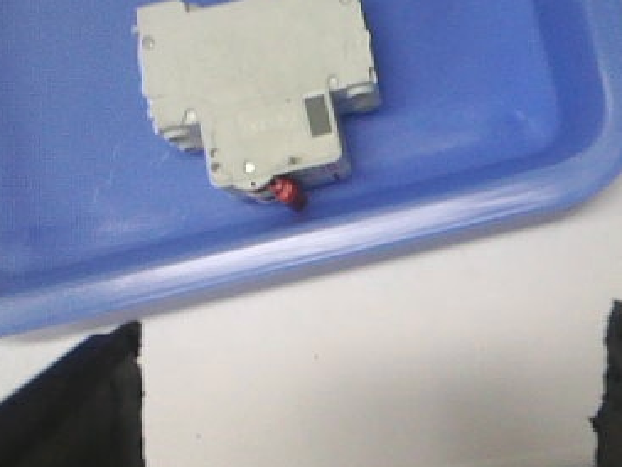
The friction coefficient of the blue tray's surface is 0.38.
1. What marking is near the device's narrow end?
A small dark grey rectangle.
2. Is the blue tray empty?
No, it has a pale grey device in it.
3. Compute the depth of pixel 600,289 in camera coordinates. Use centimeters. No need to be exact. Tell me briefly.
The camera is 29 cm from pixel 600,289.
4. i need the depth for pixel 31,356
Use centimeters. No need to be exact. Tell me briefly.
It's roughly 31 cm from the lens.
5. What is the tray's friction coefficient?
0.38
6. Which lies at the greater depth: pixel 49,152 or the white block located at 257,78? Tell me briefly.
That's pixel 49,152.
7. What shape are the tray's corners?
The visible corner of the tray is rounded.
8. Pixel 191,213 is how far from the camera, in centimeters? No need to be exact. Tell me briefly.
Around 31 cm.
